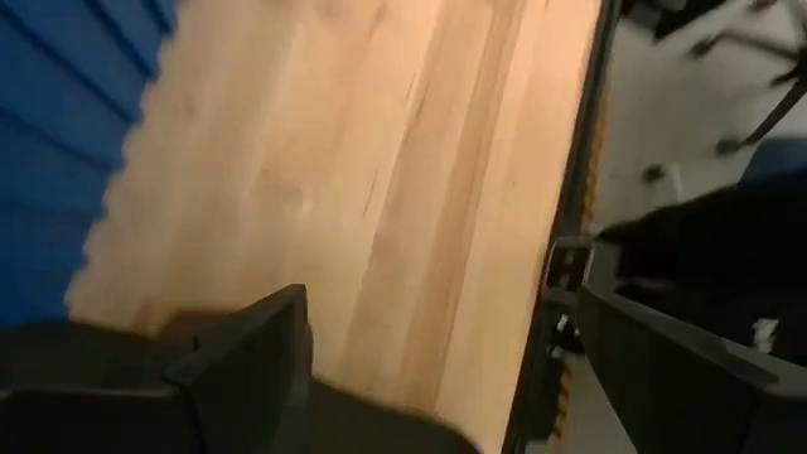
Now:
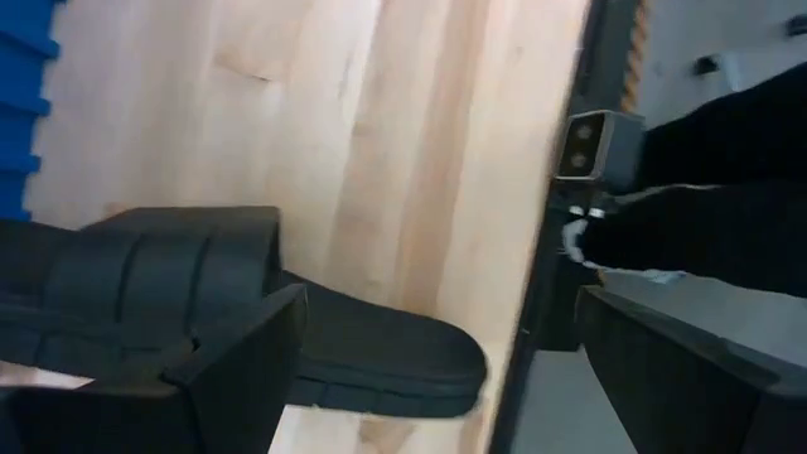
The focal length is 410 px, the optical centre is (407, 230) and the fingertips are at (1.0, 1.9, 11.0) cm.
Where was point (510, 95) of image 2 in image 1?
[507, 215]
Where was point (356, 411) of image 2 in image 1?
out of view
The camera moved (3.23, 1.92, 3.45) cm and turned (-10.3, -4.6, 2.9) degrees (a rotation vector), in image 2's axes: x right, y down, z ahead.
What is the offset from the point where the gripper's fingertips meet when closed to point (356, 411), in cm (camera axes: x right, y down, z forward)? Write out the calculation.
Match in image 1: out of view, so can't triangulate
Depth ≈ 19.2 cm
Right of the camera = (x - centre x) · depth / focal length = (356 - 407) · 19.2 / 410 = -2.4 cm
Down from the camera = (y - centre y) · depth / focal length = (411 - 230) · 19.2 / 410 = 8.5 cm
From the fingertips = (right, down, depth) - fingertips = (-2.4, 8.5, 19.2) - (1.0, 1.9, 11.0) = (-3.4, 6.6, 8.2) cm
Between the fingers? no
